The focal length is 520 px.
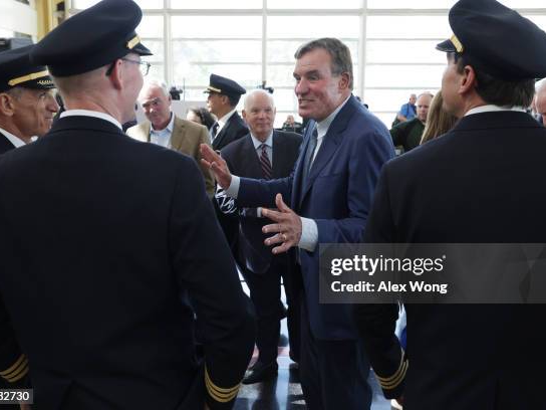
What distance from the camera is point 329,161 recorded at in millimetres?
2032

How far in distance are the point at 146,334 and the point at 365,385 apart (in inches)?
48.9

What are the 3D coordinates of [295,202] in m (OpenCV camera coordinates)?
(0.10, -0.01, 2.28)

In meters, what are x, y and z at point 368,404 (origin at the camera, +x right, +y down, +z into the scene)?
(0.39, 0.82, 2.14)

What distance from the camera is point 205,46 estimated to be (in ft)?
44.2

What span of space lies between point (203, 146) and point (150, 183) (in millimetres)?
1074

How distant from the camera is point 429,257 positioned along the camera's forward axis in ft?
4.08

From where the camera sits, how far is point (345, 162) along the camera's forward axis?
1.99m

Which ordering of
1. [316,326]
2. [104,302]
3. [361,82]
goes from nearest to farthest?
[104,302], [316,326], [361,82]

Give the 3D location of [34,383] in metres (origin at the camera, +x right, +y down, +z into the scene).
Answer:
(-0.57, 0.43, 1.24)

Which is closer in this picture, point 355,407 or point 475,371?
point 475,371

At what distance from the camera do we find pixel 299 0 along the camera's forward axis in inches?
526

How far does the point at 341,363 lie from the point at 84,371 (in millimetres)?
1165

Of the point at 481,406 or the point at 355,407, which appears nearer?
the point at 481,406

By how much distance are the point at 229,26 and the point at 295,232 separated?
41.3 ft

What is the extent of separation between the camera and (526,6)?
13.3m

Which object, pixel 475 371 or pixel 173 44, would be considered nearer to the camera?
pixel 475 371

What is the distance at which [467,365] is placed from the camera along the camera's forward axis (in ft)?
3.93

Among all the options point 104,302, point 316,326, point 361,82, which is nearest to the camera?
point 104,302

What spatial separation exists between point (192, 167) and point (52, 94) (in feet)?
3.72

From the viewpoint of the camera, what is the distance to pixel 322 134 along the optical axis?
2.22 m

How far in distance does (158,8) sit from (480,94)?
13.6 m

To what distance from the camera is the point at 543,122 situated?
2.59 m
